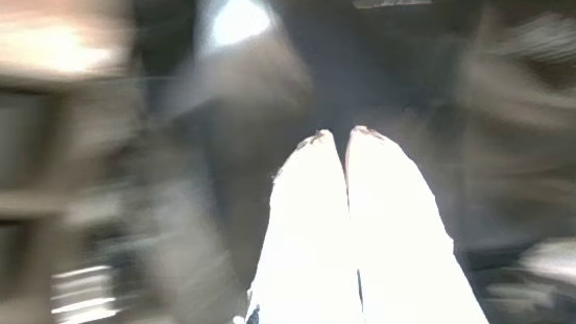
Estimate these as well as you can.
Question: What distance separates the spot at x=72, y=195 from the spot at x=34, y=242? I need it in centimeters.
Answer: 20.2 cm

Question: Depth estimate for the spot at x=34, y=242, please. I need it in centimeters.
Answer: 197.2 cm

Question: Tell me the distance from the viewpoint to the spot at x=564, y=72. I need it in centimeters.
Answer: 61.6 cm

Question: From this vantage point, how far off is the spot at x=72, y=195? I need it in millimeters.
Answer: 1908 mm

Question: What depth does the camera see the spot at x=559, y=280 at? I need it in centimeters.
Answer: 60.5 cm

